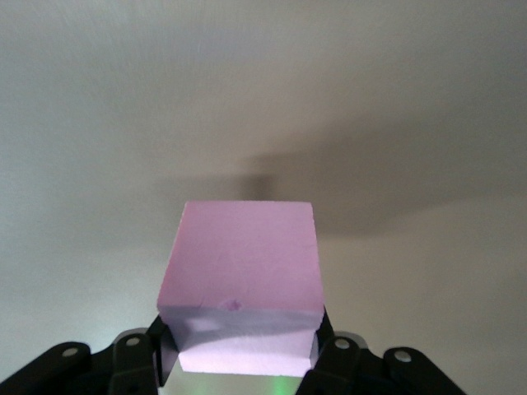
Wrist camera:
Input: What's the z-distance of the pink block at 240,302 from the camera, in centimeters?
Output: 11.3 cm
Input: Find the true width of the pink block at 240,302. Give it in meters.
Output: 0.060 m
